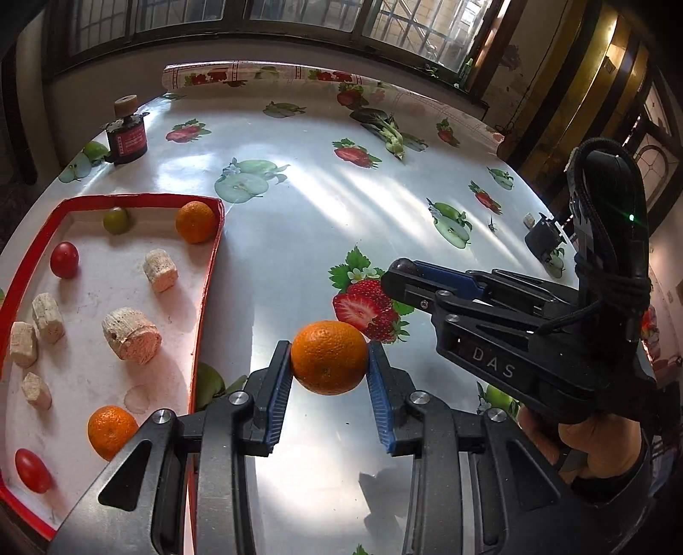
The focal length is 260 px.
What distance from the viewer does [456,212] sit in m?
0.351

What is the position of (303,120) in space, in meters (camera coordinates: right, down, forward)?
(-0.045, -0.292, 0.415)

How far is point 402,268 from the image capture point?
0.177 metres

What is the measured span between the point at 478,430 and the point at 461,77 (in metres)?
1.604

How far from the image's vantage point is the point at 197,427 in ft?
0.221

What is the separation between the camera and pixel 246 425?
0.071 meters

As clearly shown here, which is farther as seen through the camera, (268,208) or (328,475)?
(268,208)

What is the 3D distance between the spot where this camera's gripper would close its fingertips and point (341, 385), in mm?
27

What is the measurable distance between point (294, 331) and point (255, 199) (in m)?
0.151

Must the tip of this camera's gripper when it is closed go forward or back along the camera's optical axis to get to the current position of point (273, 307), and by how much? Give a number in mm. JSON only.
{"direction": "forward", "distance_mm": 67}

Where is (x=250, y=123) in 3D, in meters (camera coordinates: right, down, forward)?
(-0.129, -0.260, 0.369)

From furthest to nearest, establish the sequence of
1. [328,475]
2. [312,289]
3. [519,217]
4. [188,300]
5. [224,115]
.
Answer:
[519,217] > [224,115] > [312,289] > [188,300] > [328,475]

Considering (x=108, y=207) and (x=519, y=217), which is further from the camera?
(x=519, y=217)

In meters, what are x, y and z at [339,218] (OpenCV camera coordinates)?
(0.012, -0.065, 0.272)

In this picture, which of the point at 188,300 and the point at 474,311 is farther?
the point at 188,300

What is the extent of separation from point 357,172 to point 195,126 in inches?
10.87

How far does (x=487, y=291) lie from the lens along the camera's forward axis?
6.26 inches

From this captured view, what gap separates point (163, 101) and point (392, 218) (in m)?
0.518

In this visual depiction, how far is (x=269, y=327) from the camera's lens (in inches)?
7.38

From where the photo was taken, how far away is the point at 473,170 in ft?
1.618

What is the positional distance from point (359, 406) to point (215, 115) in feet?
1.587

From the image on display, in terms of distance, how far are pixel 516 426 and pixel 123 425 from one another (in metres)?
0.179

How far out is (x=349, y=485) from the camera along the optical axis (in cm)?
13.5

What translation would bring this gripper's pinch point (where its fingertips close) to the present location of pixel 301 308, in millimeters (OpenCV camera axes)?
(-21, -13, 72)

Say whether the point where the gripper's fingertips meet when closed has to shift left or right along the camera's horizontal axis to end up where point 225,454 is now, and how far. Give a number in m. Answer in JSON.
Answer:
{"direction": "left", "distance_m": 0.027}

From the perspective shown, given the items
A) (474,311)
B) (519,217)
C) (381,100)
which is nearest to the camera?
(474,311)

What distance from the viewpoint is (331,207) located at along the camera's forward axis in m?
0.281
